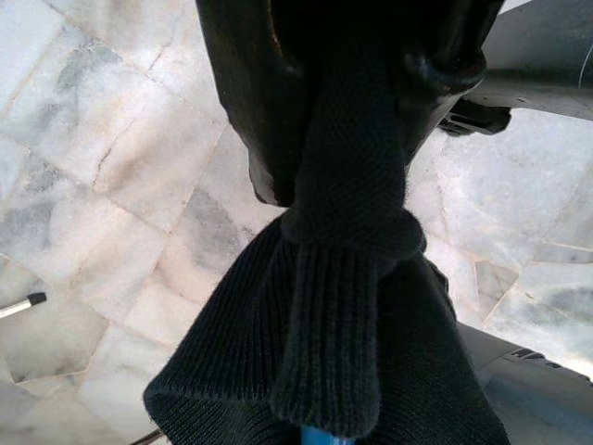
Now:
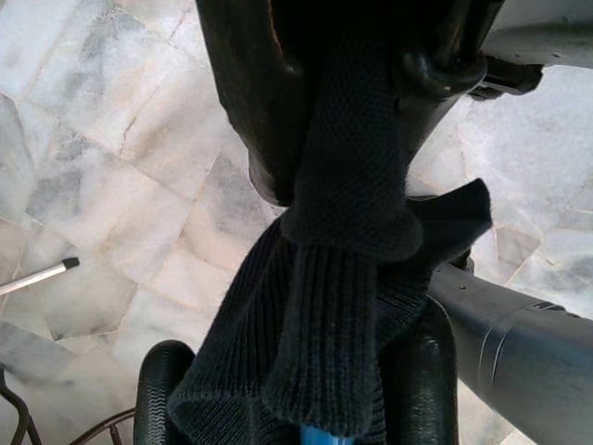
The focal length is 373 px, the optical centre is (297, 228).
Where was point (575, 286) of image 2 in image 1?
[555, 319]
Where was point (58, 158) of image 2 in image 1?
[28, 189]
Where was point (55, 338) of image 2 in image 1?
[16, 380]
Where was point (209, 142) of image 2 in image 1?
[186, 174]
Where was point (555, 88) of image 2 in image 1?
[525, 126]
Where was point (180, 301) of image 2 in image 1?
[153, 338]
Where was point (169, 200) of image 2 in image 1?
[143, 233]
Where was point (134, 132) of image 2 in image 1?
[109, 163]
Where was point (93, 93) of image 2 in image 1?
[67, 123]
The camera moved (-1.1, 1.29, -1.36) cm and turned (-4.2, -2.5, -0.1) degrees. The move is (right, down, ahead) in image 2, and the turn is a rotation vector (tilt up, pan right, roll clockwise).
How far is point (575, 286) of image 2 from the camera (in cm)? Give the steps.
Same point in image 1: (555, 319)
Lens distortion: small
Without the rotation = (555, 319) rotated by (4.2, 2.5, 0.1) degrees = (575, 293)
Disparity in y = 293 − 286 = 7 px, too small to triangulate
Depth by eye ≈ 75.4 cm
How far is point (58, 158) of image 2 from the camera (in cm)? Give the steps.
Same point in image 1: (28, 189)
Lens distortion: small
Without the rotation = (28, 189) rotated by (4.2, 2.5, 0.1) degrees = (50, 162)
Disparity in x = 50 − 58 = -8 px, too small to triangulate
Depth by eye ≈ 81.1 cm
